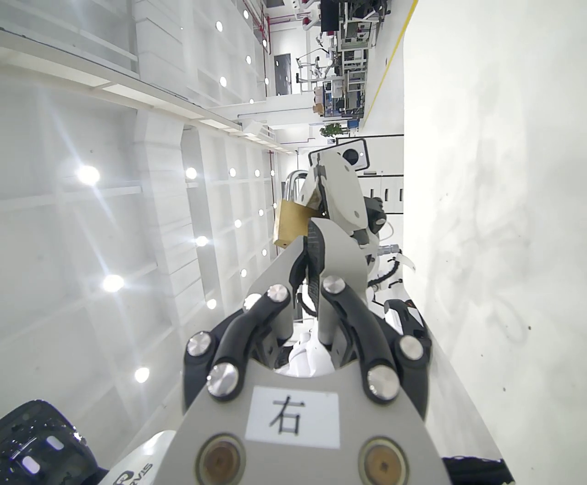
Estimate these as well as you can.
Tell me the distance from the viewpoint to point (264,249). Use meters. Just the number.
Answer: 7.50
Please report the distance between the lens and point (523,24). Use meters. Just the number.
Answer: 0.17
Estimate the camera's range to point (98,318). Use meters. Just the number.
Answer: 2.83
